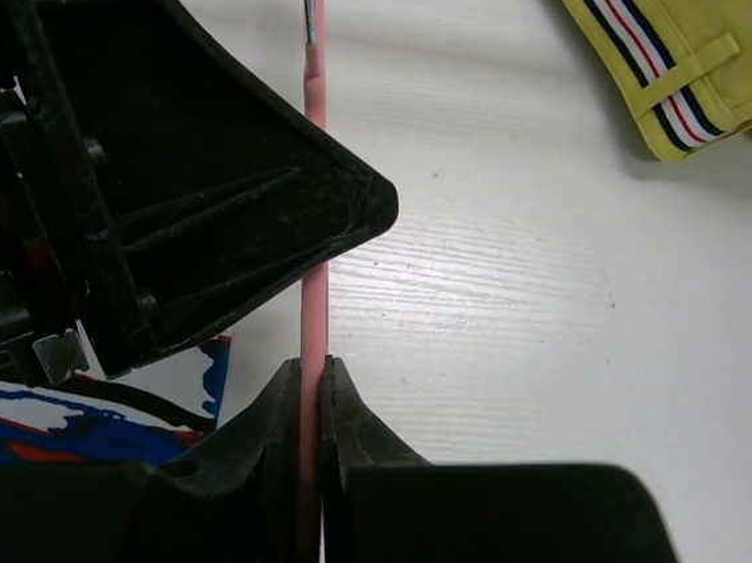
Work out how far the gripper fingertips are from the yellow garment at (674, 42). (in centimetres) 27.9 cm.
